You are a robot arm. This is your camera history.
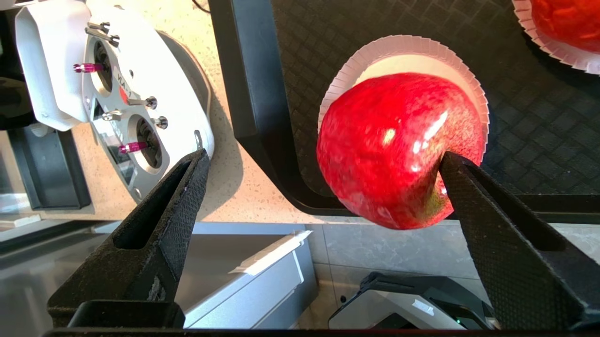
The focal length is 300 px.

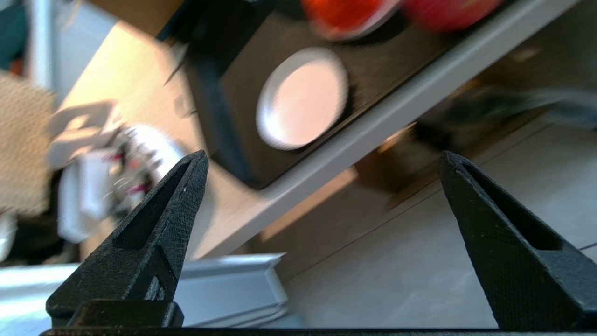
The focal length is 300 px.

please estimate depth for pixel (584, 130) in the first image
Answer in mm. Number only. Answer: 145
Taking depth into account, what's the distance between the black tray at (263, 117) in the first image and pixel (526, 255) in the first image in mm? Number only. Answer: 188
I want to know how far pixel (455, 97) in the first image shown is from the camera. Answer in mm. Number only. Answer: 134
